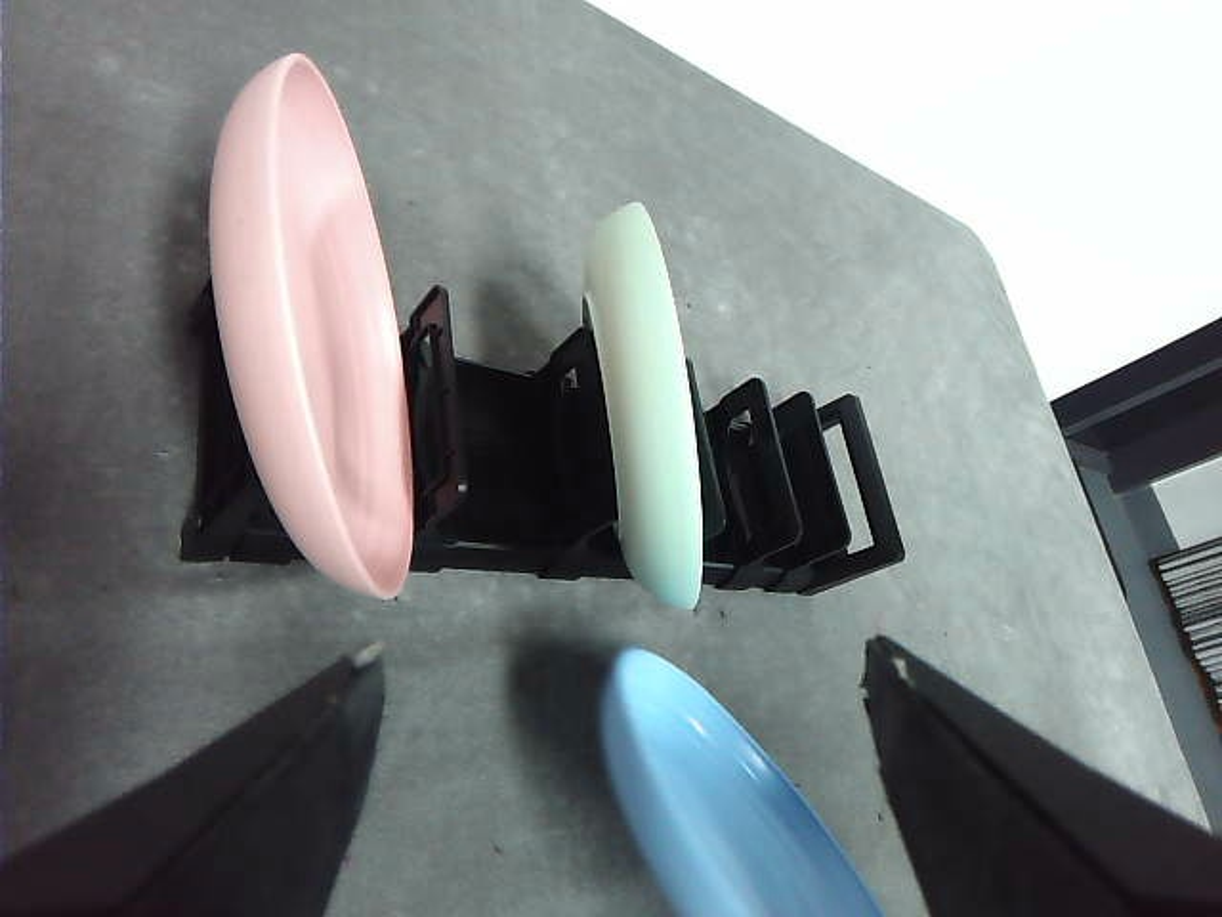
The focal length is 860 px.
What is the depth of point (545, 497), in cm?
47.2
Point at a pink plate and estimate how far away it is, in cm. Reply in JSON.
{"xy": [298, 434], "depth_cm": 24.8}
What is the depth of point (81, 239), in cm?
38.1
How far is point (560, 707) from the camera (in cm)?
43.3
